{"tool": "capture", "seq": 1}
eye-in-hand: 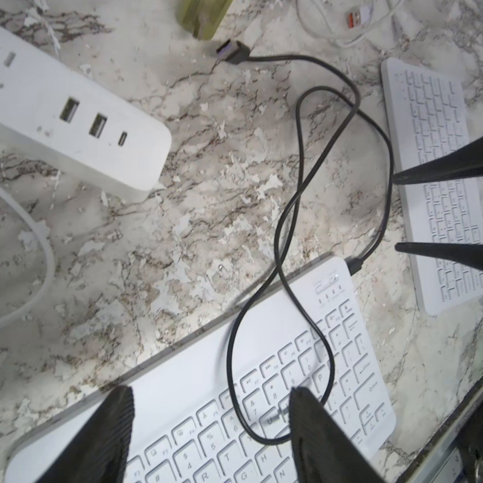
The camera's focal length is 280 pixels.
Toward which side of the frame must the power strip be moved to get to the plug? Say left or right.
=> Right.
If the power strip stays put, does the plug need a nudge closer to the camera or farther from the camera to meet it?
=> Closer.
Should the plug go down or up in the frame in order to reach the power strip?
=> Up.
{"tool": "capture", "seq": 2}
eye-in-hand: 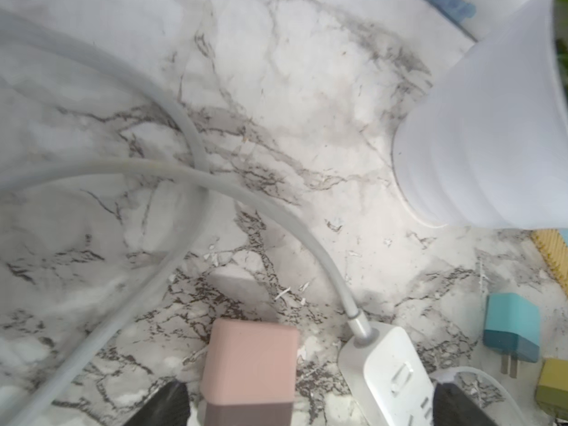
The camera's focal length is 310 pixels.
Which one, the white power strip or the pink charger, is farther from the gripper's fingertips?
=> The white power strip.
